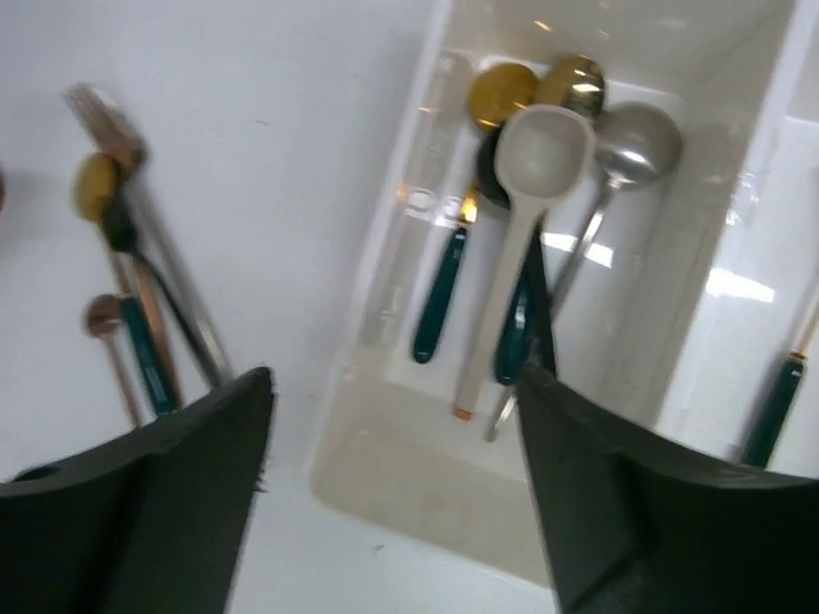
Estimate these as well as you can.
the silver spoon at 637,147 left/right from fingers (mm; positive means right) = +128
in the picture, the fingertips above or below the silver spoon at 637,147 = below
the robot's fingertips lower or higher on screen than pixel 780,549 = higher
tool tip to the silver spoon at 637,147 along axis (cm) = 16.1
